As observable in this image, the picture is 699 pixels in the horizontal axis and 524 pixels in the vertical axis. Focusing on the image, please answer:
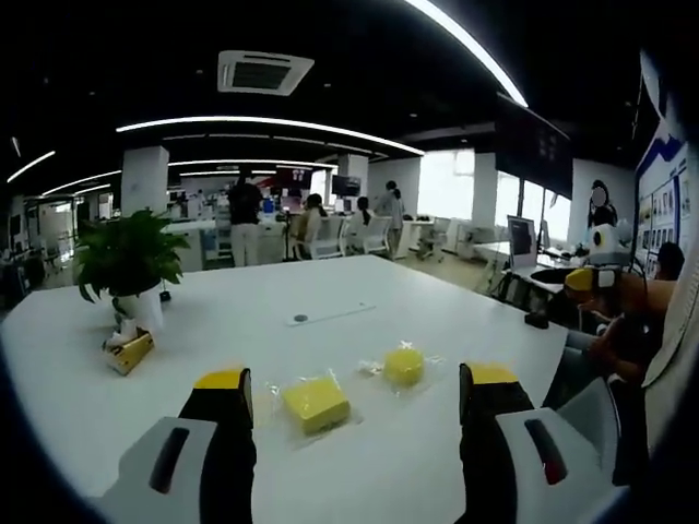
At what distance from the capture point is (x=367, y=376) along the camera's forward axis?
0.419 meters

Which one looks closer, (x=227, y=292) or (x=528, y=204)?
(x=227, y=292)

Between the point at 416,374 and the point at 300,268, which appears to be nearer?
the point at 416,374

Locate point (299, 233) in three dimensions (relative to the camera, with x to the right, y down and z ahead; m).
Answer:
(-0.687, -0.364, 2.874)

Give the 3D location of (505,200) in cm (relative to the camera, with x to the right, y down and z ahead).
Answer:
(333.4, -135.4, 418.6)

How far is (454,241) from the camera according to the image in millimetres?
5239

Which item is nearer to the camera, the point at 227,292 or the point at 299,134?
the point at 227,292

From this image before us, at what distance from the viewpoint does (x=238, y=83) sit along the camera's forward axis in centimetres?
178.6

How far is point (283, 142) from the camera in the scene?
5437 millimetres

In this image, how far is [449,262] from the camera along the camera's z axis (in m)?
4.743

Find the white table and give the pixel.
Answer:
(328, 295)

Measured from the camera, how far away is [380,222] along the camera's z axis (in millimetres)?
3375

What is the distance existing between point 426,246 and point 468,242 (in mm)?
1057

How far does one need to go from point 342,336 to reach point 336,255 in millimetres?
2482

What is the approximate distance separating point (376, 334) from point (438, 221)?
493.0cm

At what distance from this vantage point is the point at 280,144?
5.548 metres

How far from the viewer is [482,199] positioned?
4.654 m

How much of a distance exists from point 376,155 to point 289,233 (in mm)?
4133
